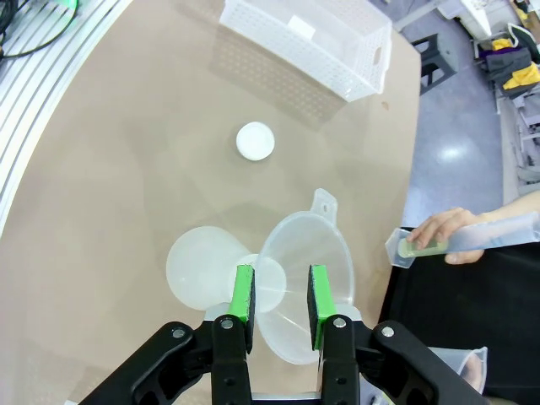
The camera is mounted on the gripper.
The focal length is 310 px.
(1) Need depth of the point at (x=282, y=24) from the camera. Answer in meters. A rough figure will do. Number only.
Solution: 0.38
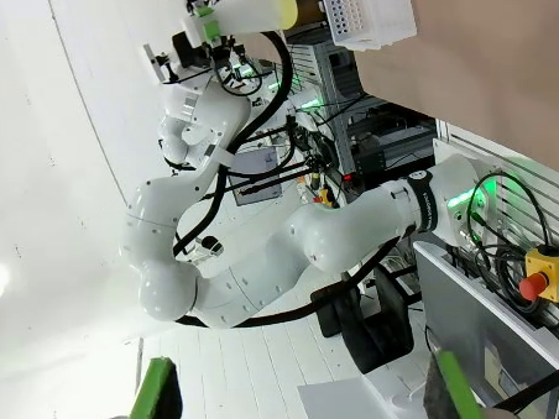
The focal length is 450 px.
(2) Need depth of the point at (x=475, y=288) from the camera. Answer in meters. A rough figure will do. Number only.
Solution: 0.92
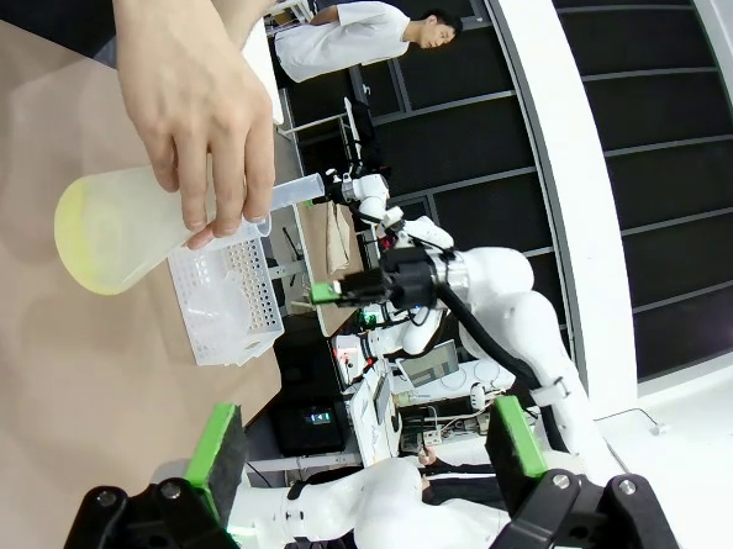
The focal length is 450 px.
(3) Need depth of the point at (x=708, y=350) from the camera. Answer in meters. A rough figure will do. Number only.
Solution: 3.92
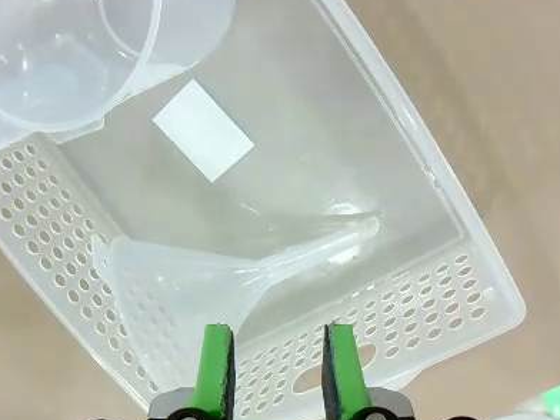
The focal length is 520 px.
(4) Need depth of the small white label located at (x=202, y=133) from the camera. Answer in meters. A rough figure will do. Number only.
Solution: 0.29
